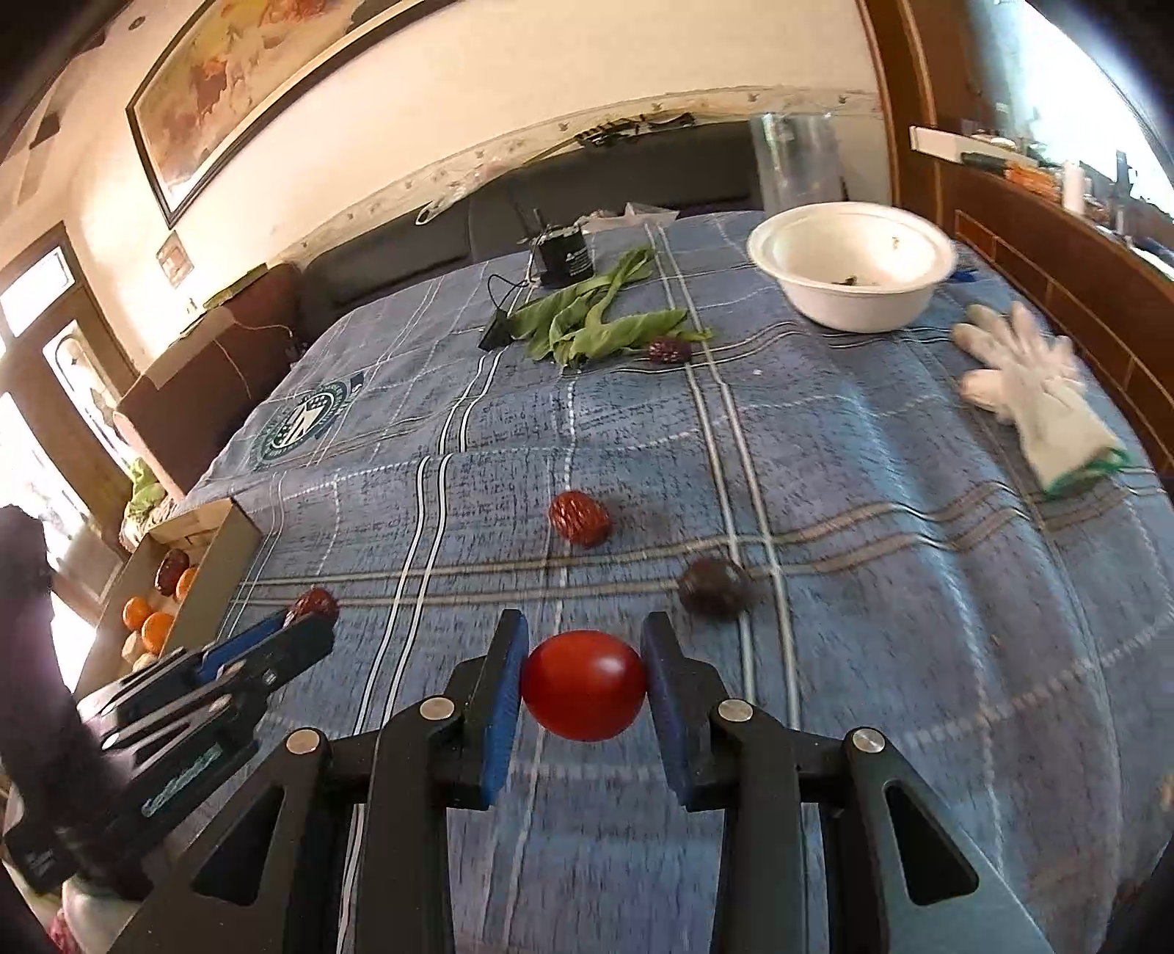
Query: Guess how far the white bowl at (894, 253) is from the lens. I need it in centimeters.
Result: about 23.5 cm
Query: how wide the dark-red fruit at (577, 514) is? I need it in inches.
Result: about 1.1 in
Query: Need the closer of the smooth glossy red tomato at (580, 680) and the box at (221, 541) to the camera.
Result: the smooth glossy red tomato
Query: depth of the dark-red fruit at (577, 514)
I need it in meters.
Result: about 0.190 m
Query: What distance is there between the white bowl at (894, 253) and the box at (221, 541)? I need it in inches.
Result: about 20.8 in
